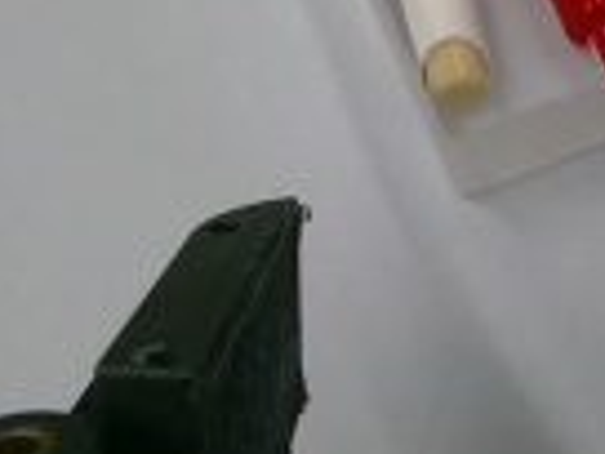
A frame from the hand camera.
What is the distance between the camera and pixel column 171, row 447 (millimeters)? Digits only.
72

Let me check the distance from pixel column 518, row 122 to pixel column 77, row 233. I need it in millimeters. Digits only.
80

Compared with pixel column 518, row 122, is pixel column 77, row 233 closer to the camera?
No

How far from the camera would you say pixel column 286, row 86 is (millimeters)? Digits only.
179

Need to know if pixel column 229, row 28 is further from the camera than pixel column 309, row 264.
Yes

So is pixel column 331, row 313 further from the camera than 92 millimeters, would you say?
Yes

